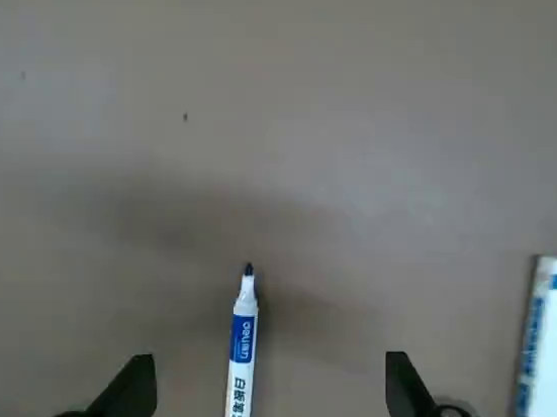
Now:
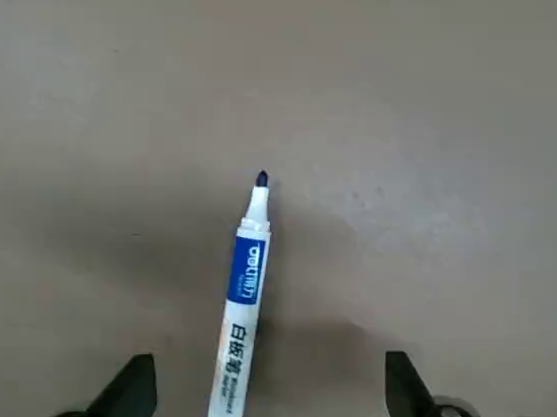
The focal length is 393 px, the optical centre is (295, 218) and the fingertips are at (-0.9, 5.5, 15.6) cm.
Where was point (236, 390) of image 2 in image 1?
out of view
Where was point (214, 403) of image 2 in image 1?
out of view
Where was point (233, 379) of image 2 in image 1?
[238, 416]
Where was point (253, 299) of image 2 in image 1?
[248, 358]
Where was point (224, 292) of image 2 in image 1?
[228, 352]
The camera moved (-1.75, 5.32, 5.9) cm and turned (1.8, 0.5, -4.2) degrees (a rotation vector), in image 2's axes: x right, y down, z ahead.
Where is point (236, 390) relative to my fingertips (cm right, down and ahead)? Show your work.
Match in image 1: out of view, so can't triangulate
Depth by eye ≈ 16.9 cm
Right of the camera = (x - centre x) * depth / focal length = (236 - 295) * 16.9 / 393 = -2.5 cm
Down from the camera = (y - centre y) * depth / focal length = (390 - 218) * 16.9 / 393 = 7.4 cm
Offset = (right, down, depth) - fingertips = (-2.5, 7.4, 16.9) - (-0.9, 5.5, 15.6) = (-1.6, 1.9, 1.3) cm
Between the fingers? no
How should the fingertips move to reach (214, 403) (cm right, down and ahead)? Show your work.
Match in image 1: out of view, so can't triangulate
Depth by eye ≈ 17.0 cm
Right of the camera = (x - centre x) * depth / focal length = (214 - 295) * 17.0 / 393 = -3.5 cm
Down from the camera = (y - centre y) * depth / focal length = (403 - 218) * 17.0 / 393 = 8.0 cm
Offset = (right, down, depth) - fingertips = (-3.5, 8.0, 17.0) - (-0.9, 5.5, 15.6) = (-2.6, 2.5, 1.4) cm
Between the fingers? no
